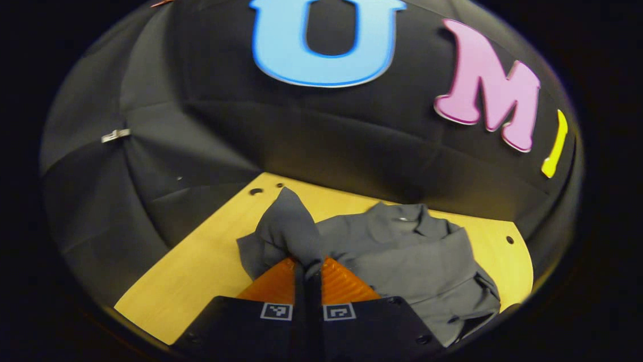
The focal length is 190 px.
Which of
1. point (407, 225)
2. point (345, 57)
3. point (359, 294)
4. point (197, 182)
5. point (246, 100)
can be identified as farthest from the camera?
point (197, 182)

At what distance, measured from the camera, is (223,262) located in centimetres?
27.8

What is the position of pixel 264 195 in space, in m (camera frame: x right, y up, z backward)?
(-0.162, -0.049, -0.502)

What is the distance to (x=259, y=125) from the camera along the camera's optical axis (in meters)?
0.43

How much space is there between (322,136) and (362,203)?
0.24m

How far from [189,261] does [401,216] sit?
52.4cm

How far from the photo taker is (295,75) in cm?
30.8

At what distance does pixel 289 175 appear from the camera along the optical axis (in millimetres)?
554

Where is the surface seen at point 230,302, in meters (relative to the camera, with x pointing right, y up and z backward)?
(-0.043, -0.069, -0.062)

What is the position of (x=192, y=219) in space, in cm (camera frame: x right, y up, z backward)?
(-47.2, -16.6, -53.7)

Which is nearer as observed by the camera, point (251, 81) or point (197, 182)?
point (251, 81)

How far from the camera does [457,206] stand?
449 mm

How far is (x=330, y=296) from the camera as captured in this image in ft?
0.27

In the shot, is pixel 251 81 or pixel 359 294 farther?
pixel 251 81

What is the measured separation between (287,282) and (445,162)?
44.0 centimetres

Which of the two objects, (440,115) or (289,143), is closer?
(440,115)

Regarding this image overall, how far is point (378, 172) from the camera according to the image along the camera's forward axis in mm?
448

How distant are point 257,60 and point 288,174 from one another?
375 mm

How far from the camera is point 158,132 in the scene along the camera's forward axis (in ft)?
1.26

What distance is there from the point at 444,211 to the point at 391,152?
1.036 ft

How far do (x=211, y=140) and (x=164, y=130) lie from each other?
18.1 centimetres

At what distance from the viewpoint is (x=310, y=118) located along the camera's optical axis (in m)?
0.39

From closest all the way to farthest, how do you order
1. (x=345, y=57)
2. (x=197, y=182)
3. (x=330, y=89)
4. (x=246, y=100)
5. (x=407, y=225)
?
(x=345, y=57) → (x=330, y=89) → (x=246, y=100) → (x=407, y=225) → (x=197, y=182)
